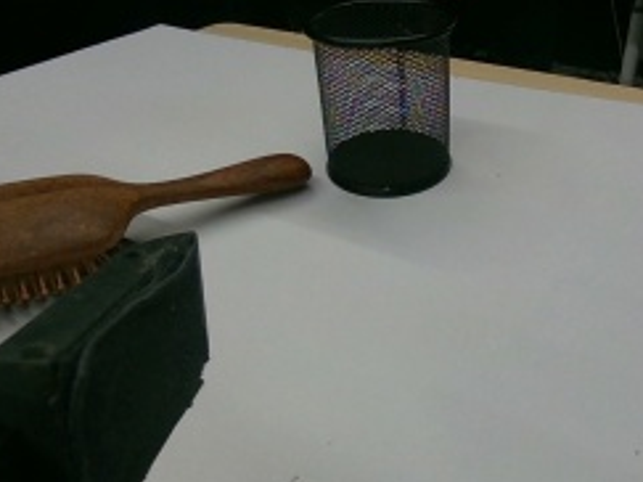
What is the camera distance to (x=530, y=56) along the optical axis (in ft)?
6.102

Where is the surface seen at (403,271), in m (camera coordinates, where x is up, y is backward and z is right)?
(-0.016, -0.294, 0.043)

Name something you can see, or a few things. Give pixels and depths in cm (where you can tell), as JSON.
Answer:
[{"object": "hairbrush", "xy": [14, 229], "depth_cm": 29.2}, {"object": "mesh cup", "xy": [382, 91]}]

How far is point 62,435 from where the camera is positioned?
0.062m

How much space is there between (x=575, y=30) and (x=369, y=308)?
68.77 inches

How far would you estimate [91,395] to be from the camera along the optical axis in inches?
2.55

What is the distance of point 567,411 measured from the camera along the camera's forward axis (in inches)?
8.38

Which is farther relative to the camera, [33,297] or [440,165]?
[440,165]

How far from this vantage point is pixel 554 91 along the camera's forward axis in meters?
0.453

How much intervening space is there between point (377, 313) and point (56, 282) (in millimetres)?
158

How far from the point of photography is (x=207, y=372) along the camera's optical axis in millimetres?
256

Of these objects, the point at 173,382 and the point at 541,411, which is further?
the point at 541,411

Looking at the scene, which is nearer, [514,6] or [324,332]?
[324,332]

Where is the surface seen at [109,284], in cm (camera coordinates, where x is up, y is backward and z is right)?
(-0.5, -7.7, -2.6)

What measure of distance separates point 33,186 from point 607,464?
30.0 cm

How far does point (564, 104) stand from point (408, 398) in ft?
1.003

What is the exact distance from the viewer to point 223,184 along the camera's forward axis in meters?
0.342

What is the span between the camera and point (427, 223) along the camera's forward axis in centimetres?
32.4
